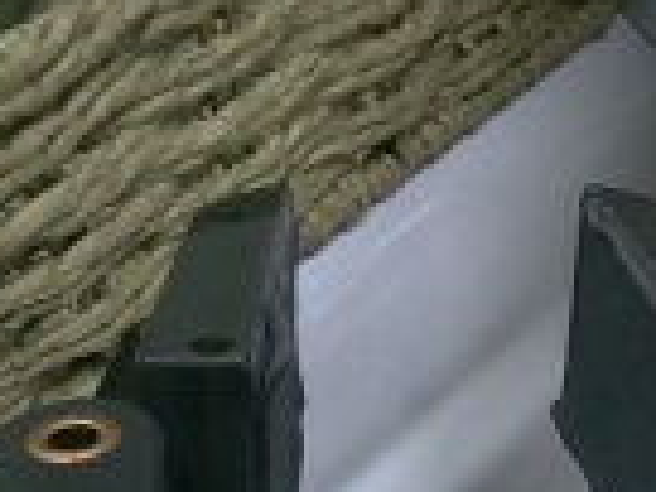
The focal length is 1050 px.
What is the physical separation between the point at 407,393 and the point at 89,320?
0.146 ft

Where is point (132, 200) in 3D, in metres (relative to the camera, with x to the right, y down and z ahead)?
(-0.023, -0.005, 0.127)

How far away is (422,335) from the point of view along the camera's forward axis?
0.496 ft

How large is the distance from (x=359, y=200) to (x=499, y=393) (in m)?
0.037

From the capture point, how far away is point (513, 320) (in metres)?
0.152

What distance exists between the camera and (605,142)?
0.570 feet

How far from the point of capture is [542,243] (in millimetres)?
161

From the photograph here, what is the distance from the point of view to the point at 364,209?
0.536 ft

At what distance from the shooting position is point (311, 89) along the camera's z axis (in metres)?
0.139

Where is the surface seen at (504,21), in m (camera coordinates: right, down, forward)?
(0.028, -0.035, 0.165)

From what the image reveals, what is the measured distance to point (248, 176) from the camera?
13.8 centimetres

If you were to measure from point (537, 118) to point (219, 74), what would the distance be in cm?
7.1

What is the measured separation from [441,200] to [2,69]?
0.267 feet

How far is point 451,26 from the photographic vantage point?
0.155 meters

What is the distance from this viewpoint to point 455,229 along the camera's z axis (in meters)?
0.163

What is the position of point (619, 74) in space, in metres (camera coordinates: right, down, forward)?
(0.051, -0.030, 0.184)
